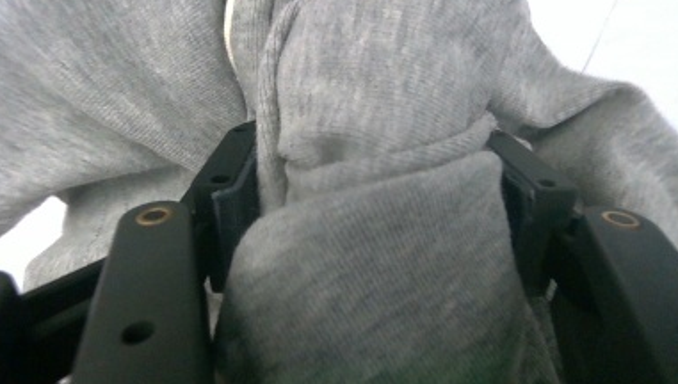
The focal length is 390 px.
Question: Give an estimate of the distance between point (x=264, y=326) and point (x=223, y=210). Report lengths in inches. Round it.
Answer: My estimate is 1 inch.

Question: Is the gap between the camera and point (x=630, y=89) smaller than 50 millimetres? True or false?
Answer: false

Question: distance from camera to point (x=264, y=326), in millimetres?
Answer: About 63 millimetres from the camera.

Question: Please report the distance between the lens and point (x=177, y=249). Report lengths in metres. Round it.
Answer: Roughly 0.07 metres from the viewpoint.

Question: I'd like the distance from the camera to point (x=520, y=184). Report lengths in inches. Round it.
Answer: I'd say 3 inches.

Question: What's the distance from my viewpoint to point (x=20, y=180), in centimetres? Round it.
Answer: That's 9 centimetres.

